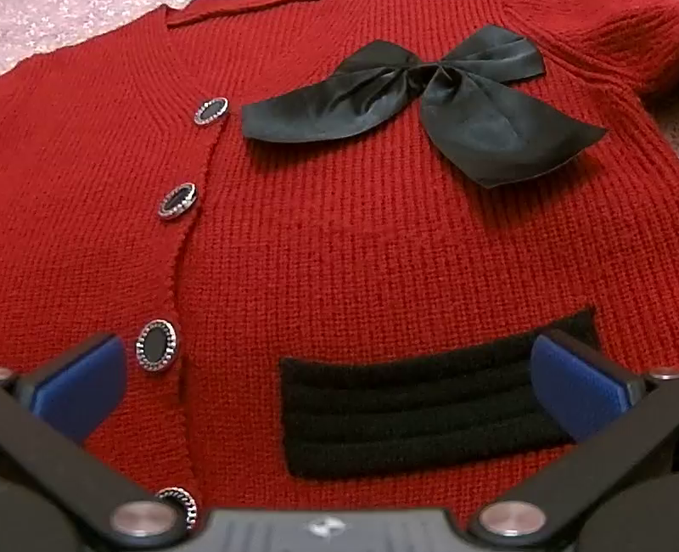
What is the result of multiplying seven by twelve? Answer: Eighty-four
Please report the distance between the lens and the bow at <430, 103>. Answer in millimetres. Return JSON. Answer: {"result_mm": 291}
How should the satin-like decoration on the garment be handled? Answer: It should be grasped lightly so that the fabric is not creased or pulled loose.
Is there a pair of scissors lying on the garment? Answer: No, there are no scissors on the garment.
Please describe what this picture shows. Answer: The picture shows a red knitted cardigan with a black bow, a black pocket-like strip and decorative buttons, viewed from above a two-jawed gripper with blue pads.
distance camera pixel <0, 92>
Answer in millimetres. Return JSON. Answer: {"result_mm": 403}
